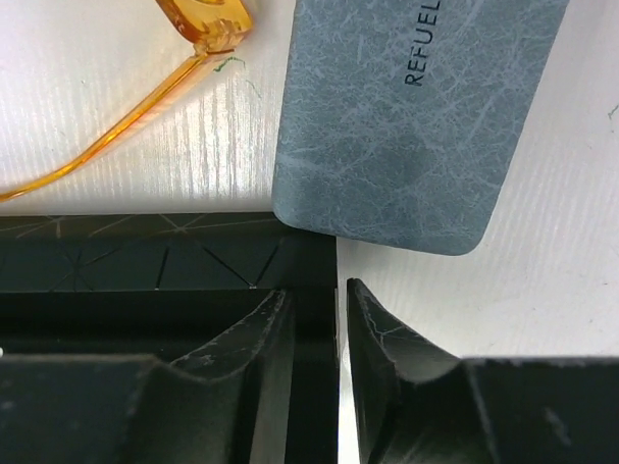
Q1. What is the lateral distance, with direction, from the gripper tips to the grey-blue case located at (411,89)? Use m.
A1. 0.024 right

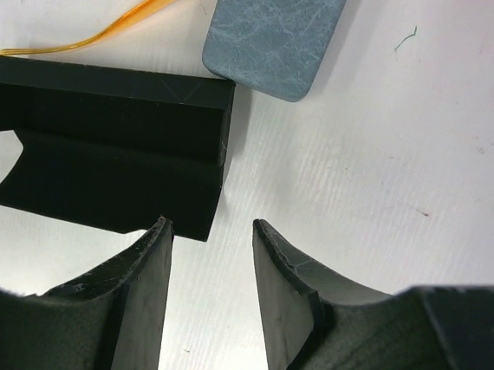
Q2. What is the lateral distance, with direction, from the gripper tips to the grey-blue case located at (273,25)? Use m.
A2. 0.033 right

